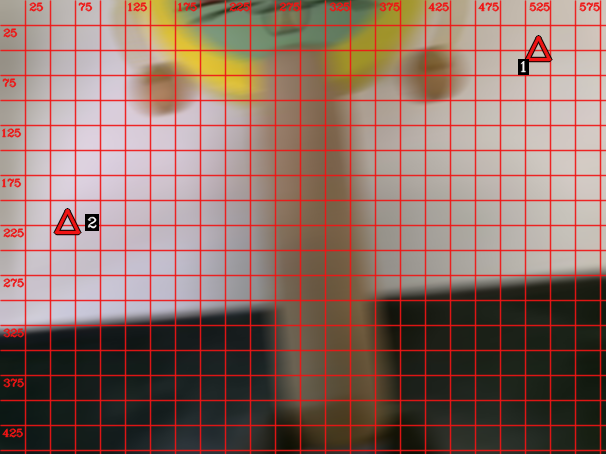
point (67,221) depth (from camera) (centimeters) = 19
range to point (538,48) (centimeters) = 19
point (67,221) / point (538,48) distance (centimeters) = 15
